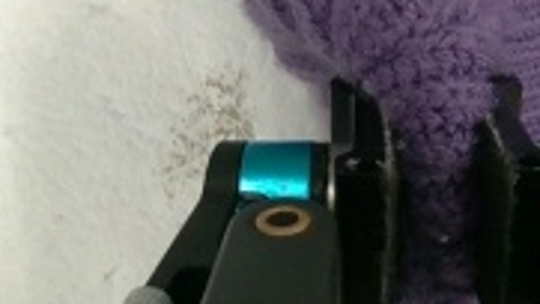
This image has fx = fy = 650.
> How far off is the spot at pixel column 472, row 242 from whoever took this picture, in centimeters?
9.1cm
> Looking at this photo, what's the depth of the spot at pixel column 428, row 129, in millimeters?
90mm
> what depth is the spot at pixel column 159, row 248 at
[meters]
0.149m
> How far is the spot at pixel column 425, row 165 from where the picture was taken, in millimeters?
90mm
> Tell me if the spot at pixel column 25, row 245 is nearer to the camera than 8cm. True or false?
False
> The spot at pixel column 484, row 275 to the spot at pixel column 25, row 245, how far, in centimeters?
10.1cm
